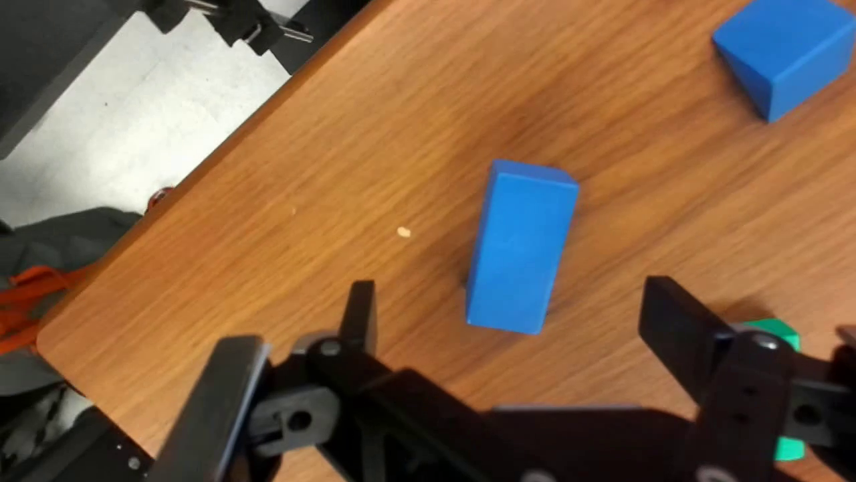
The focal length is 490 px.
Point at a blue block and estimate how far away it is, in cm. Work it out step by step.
Location: (530, 199)
Endpoints: (501, 329), (537, 166)
Apparent size = √((537 - 501)² + (329 - 166)²) = 167 px
Real size ≈ 6.4 cm
Depth = focal length · real size / apparent size = 490 · 6.4 / 167 = 18.8 cm
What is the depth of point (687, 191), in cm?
19.1
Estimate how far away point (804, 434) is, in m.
0.107
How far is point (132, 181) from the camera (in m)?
1.021
